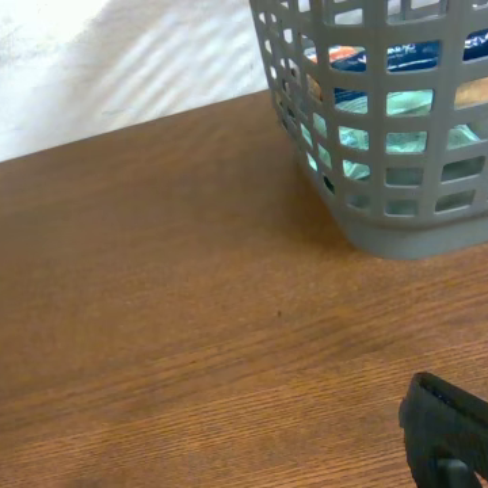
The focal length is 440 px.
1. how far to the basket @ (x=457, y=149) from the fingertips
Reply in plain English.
The distance separating the basket from the fingertips is 215mm.
